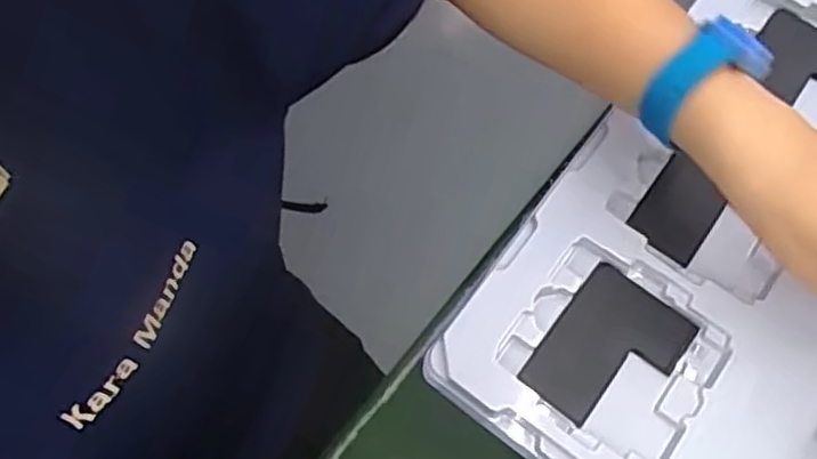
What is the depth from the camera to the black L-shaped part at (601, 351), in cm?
36.0
